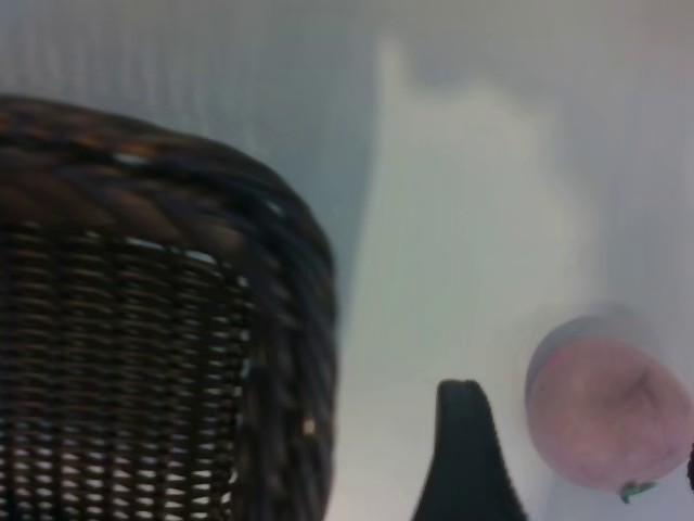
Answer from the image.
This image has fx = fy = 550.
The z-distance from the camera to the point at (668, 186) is 30.6 cm.
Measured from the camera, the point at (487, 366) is 30.7 cm away.
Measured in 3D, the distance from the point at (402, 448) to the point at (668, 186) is 20.4 cm.
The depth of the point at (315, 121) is 30.6 cm.
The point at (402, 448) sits 30.7 cm from the camera.
